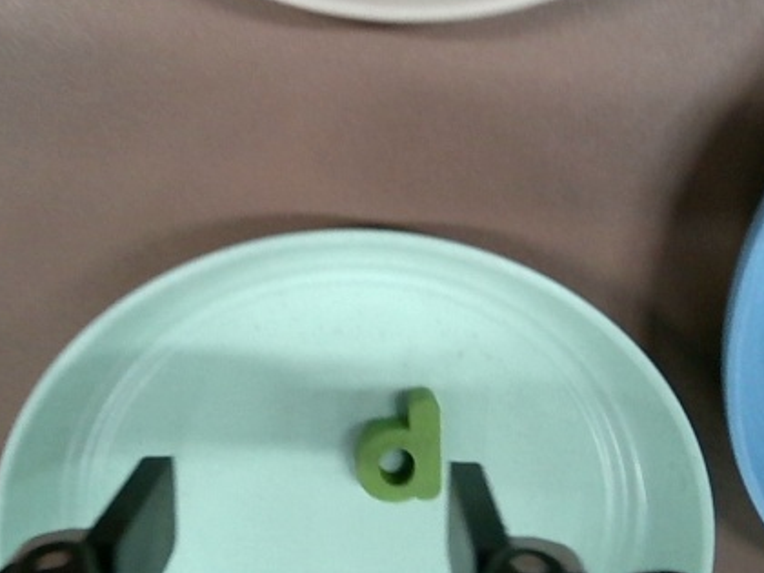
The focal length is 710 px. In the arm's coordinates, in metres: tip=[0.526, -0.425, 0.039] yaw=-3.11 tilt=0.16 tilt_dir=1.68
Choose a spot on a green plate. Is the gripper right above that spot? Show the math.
Green plate: pixel (246, 366)
Spot straight below the gripper: (317, 429)
Gap right in the image ≈ -0.019 m
Gap up in the image ≈ 0.021 m
Image right, in the arm's axes = (cos(yaw), sin(yaw)) = (cos(-3.11), sin(-3.11)) = (-1.000, -0.032)
Image up, in the arm's axes = (-sin(yaw), cos(yaw)) = (0.032, -1.000)
Move = gap right × image right + gap up × image up = -0.019 × (-1.000, -0.032) + 0.021 × (0.032, -1.000) = (0.020, -0.020) m
New position = tip + move = (0.526, -0.425) + (0.020, -0.020) = (0.546, -0.445) m
Distance to move = √(0.020² + (-0.020)²) = 0.028 m
Lined up (within 0.02 m)? 0.028 ≥ 0.02, so no
